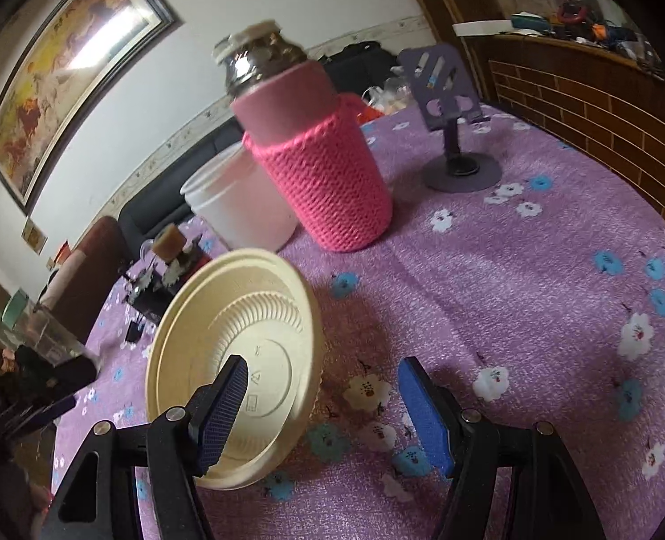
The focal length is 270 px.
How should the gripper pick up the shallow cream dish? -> Pinch its rim gently.
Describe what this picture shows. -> A gripper with two dark fingers reaches over a cloth-covered table that holds a cream plastic bowl, a flask in a pink knitted sleeve, a white container and a small stand.
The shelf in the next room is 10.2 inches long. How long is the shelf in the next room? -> 10.2 inches
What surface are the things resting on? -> They are on a table covered with a purple flower-patterned cloth.
Which has the larger distance to the camera, the point at (x=273, y=167) or the point at (x=275, y=455)? -> The point at (x=273, y=167)
Nearer to camera: the pink-sleeved flask located at (x=321, y=167), or the point at (x=413, y=123)? -> The pink-sleeved flask located at (x=321, y=167)
Checking: how far is the point at (x=285, y=508) from my camera right now? Round it. -> Around 11 cm
